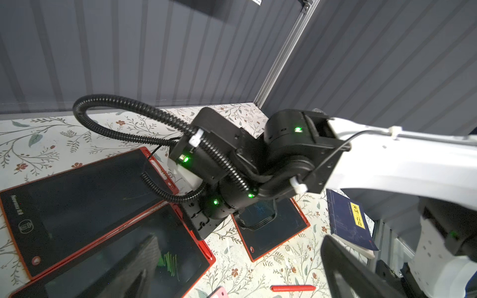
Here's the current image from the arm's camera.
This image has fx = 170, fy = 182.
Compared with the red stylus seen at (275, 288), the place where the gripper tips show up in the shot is higher.
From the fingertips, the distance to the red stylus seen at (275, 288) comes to 318 millimetres.
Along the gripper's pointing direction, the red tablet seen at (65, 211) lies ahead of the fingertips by 135 millimetres.
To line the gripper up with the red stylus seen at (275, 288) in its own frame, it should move 73 millimetres right and 288 millimetres down.
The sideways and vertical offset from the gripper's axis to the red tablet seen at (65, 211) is 279 millimetres left and 119 millimetres down.
